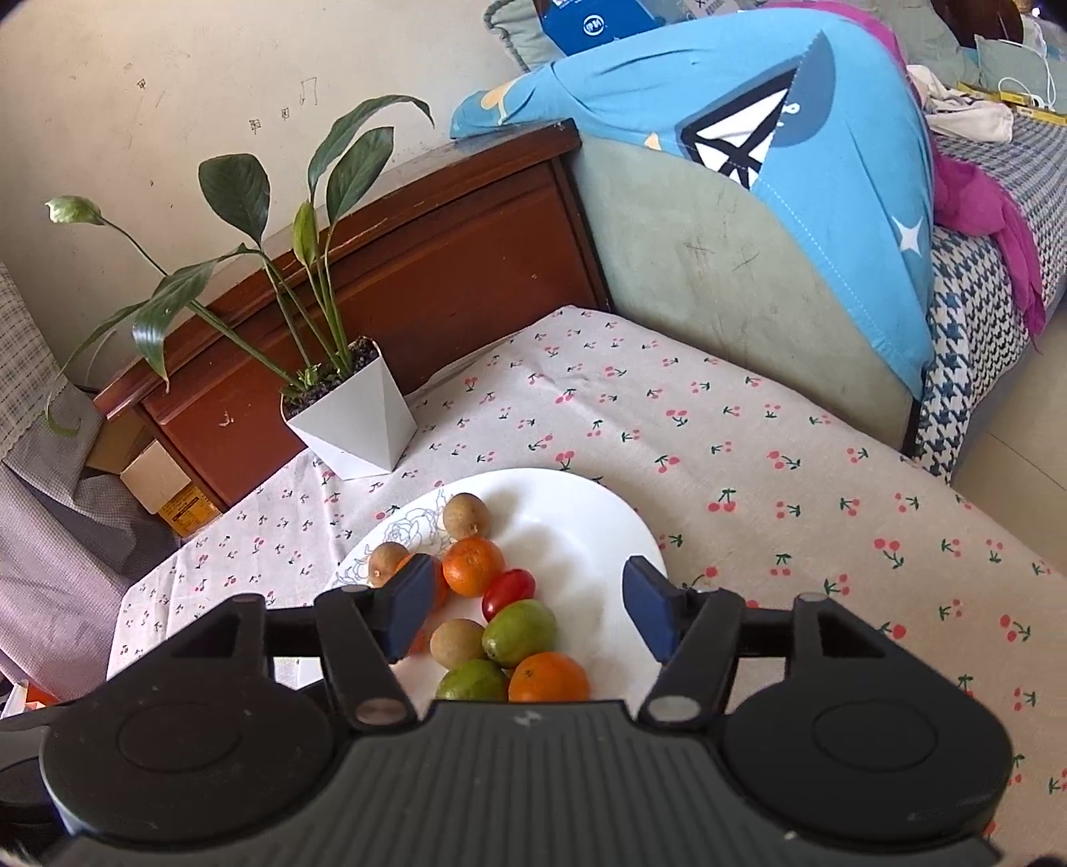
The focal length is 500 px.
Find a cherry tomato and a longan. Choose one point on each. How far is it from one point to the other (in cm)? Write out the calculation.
Cherry tomato: at (509, 592), depth ≈ 22.9 cm
Longan: at (457, 642), depth ≈ 21.1 cm
Gap in the image plane ≈ 3.0 cm
Depth gap = 22.9 - 21.1 = 1.8 cm
Straight-line distance = sqrt(gap in the image plane^2 + depth gap^2) = sqrt(3.0^2 + 1.8^2) = 3.5 cm
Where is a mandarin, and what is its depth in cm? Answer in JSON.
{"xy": [549, 677], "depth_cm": 17.8}
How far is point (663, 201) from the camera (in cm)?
34.2
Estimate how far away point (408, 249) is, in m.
0.396
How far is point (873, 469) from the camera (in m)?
0.213
